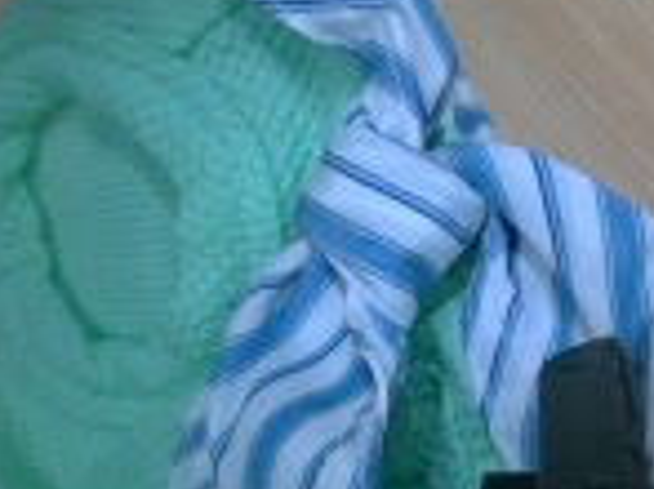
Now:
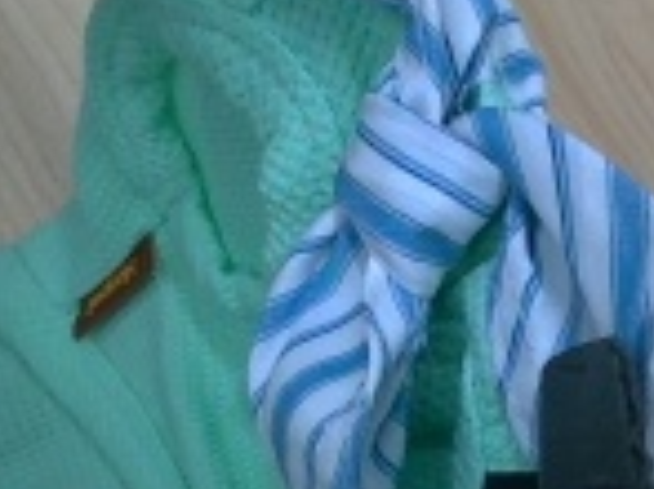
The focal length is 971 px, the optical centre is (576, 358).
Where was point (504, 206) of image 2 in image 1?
moved
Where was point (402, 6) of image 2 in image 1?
moved
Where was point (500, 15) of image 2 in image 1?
moved
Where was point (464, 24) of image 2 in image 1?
moved
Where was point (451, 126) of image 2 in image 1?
moved
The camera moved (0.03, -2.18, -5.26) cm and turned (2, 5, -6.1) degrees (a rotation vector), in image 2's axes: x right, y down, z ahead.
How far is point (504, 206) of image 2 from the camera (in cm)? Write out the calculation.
In image 1: it moved, so can't triangulate
Depth ≈ 10.2 cm
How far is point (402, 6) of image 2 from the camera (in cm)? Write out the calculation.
In image 1: it moved, so can't triangulate
Depth ≈ 11.2 cm
